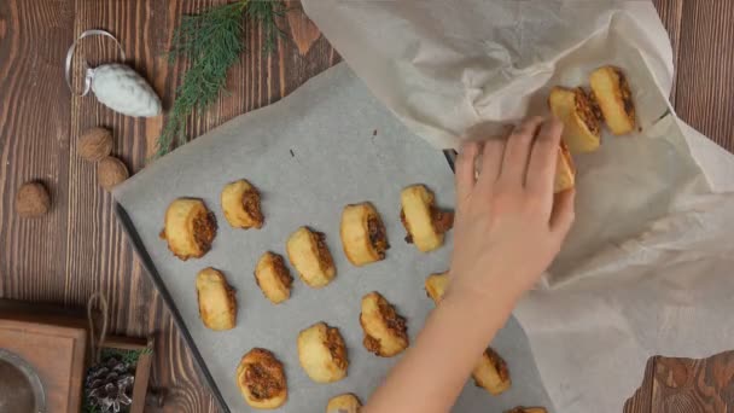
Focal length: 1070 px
camera to the fig cookie at (424,217) distance pls
Measure in cm.
Answer:
It's about 95.8 cm away.
What's the z-distance of the spot at pixel (321,318) from the camera (cm)?
Answer:
Its depth is about 100.6 cm.
Give an estimate of the distance between the spot at pixel (547,301) and the white ornament at (116,83). Measure in cm.
Answer:
About 43.9 cm apart.
Is the cookie with fig filling at (613,99) out past 59 cm from the camera?
Answer:
Yes
